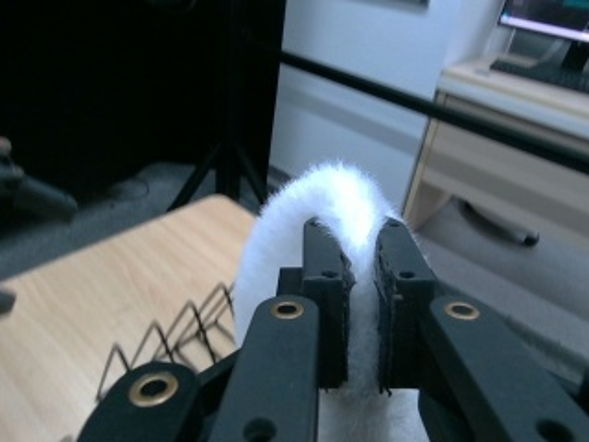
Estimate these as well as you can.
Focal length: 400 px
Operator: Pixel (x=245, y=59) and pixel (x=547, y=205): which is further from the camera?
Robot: pixel (x=245, y=59)
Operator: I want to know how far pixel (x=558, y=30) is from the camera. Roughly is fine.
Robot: roughly 1.3 metres
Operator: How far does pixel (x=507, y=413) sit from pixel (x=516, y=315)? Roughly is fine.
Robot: roughly 1.6 metres
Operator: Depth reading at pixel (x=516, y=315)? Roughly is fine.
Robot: roughly 1.4 metres
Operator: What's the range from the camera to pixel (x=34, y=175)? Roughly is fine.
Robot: roughly 1.5 metres
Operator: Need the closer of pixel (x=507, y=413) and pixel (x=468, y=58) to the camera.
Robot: pixel (x=507, y=413)
